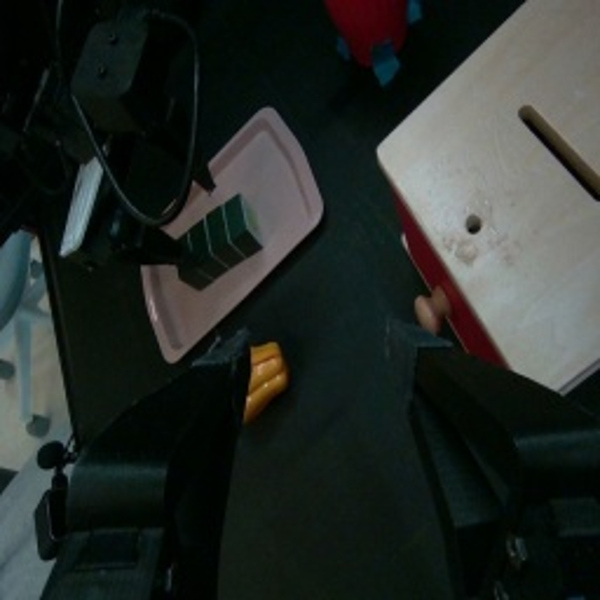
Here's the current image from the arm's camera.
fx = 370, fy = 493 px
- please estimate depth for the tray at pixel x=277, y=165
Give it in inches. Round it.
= 17
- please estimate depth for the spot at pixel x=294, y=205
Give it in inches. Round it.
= 16
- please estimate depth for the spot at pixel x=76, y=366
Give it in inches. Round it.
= 21
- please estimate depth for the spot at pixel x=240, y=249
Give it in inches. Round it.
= 16
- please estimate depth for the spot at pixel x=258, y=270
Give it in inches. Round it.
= 16
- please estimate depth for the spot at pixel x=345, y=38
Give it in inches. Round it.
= 16
